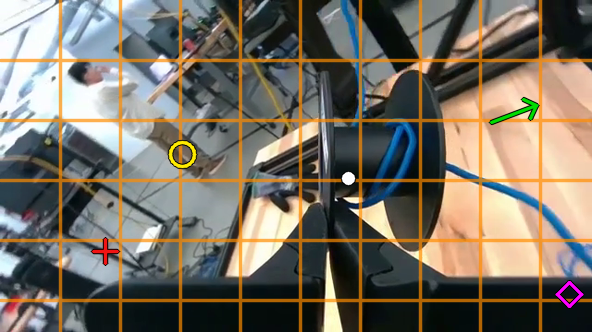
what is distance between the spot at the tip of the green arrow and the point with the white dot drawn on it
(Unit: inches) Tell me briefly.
About 18.8 inches apart.
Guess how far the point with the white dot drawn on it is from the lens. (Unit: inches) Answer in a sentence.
I'd say 4.9 inches.
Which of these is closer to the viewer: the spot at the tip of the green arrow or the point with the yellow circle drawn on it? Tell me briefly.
the spot at the tip of the green arrow
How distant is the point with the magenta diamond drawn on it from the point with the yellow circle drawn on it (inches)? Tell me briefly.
Looks like 137.6 inches.
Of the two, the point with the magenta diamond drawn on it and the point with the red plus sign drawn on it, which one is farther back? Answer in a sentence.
The farther one is the point with the red plus sign drawn on it.
